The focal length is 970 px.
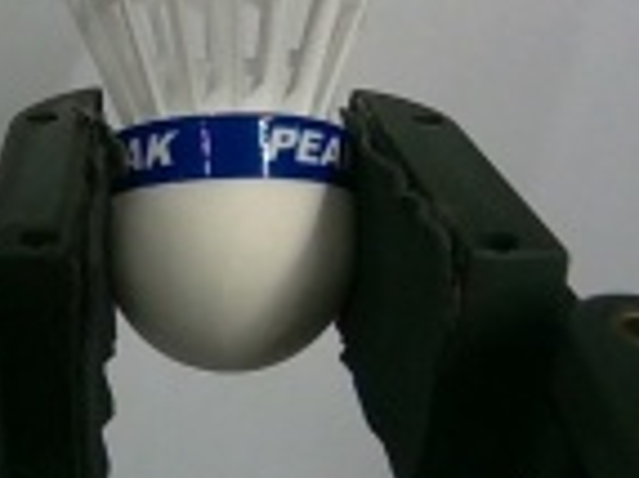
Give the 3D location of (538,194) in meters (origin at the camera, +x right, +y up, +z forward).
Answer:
(0.054, 0.012, 0.262)

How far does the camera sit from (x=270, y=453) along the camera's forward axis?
0.235 meters

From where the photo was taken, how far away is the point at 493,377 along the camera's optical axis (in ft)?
0.263

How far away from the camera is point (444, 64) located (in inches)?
10.33

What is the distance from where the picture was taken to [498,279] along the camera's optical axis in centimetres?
7.7

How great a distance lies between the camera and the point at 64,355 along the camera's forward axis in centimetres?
7.6

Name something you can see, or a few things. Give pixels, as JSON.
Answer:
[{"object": "shuttlecock", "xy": [230, 55]}]

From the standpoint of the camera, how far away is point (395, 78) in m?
0.259

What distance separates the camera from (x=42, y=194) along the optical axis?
82mm

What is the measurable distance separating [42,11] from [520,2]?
128 millimetres

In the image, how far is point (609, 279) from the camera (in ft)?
0.859

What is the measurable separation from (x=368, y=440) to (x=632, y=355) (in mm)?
172

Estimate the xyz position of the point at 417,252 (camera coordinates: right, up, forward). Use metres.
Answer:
(0.008, -0.001, 0.083)

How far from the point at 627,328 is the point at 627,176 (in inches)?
7.82

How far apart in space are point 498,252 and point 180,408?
164 millimetres
